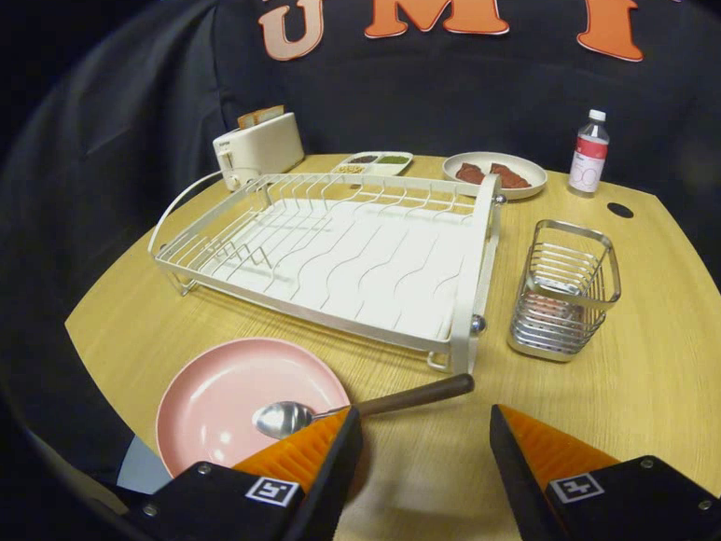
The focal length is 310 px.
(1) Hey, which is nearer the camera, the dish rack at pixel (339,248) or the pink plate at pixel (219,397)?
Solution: The pink plate.
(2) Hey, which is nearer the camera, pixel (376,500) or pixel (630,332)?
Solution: Pixel (376,500).
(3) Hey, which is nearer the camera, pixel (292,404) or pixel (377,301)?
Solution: Pixel (292,404).
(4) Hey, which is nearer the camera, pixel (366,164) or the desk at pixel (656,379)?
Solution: The desk at pixel (656,379).
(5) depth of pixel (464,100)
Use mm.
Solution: Looks like 563 mm.
